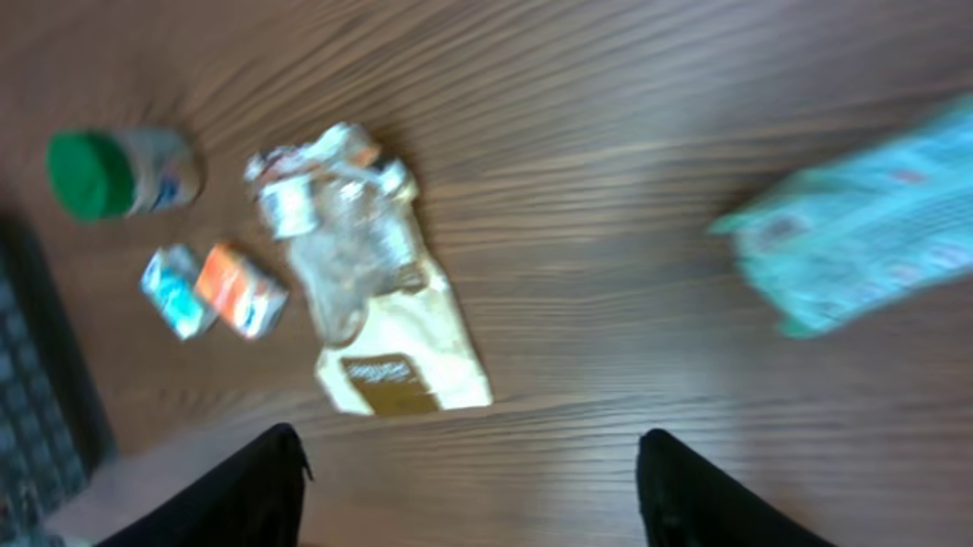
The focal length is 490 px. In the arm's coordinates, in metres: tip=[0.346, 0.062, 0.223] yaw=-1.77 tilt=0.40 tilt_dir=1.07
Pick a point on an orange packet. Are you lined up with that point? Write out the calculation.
Orange packet: at (237, 289)
Spot straight below the gripper: (626, 221)
Error right in the image ≈ -0.306 m
Error up in the image ≈ -0.081 m
Image right, in the arm's axes = (cos(yaw), sin(yaw)) = (cos(-1.77), sin(-1.77)) = (-0.198, -0.980)
Image up, in the arm's axes = (-sin(yaw), cos(yaw)) = (0.980, -0.198)
Move = error right × image right + error up × image up = -0.306 × (-0.198, -0.980) + (-0.081) × (0.980, -0.198) = (-0.019, 0.316) m
Goal = tip + move = (0.346, 0.062) + (-0.019, 0.316) = (0.327, 0.378) m
Distance to move = √((-0.019)² + 0.316²) = 0.317 m
Lined up (within 0.02 m)? 0.317 ≥ 0.02, so no
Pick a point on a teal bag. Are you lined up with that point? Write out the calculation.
Teal bag: at (853, 236)
Spot straight below the gripper: (626, 221)
Error right in the image ≈ 0.109 m
Error up in the image ≈ 0.008 m (measured parallel to the ground, though from here the point appears below the landing spot)
Image right, in the arm's axes = (cos(yaw), sin(yaw)) = (cos(-1.77), sin(-1.77)) = (-0.198, -0.980)
Image up, in the arm's axes = (-sin(yaw), cos(yaw)) = (0.980, -0.198)
Move = error right × image right + error up × image up = 0.109 × (-0.198, -0.980) + 0.008 × (0.980, -0.198) = (-0.014, -0.108) m
Goal = tip + move = (0.346, 0.062) + (-0.014, -0.108) = (0.332, -0.046) m
Distance to move = √((-0.014)² + (-0.108)²) = 0.109 m
Lined up (within 0.02 m)? 0.109 ≥ 0.02, so no
